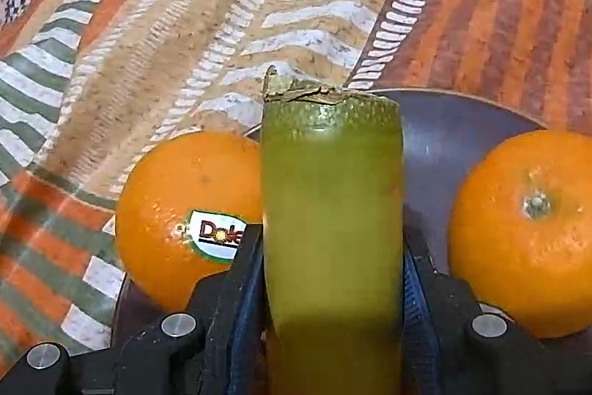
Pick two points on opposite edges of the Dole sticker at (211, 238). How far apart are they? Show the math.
Actual size ≈ 1.3 cm
Edges: (207, 257), (219, 212)
Size in pixels = sqrt((219 - 207)^2 + (257 - 212)^2) = 47 px
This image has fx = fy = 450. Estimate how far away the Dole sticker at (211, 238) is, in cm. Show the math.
Depth = focal length * actual size / size in pixels = 450 * 1.3 / 47 = 12.4 cm
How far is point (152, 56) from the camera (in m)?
0.239
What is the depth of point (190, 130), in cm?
20.3
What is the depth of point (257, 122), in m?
0.205
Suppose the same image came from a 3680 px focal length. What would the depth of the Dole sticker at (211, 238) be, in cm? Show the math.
Depth = focal length * actual size / size in pixels = 3680 * 1.3 / 47 = 101.8 cm
